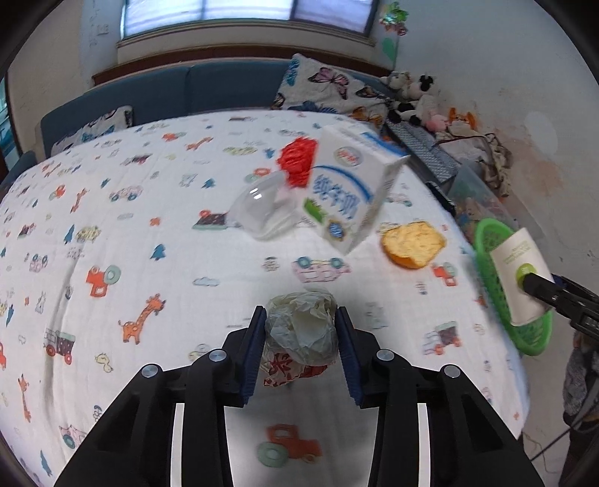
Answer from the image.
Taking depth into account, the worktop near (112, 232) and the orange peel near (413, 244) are 33.3 cm apart.
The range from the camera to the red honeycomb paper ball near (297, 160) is 24.7 cm.
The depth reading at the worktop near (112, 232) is 19.3 cm.
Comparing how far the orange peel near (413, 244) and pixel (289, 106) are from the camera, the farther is pixel (289, 106).
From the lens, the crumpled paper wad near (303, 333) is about 9.8 cm away.
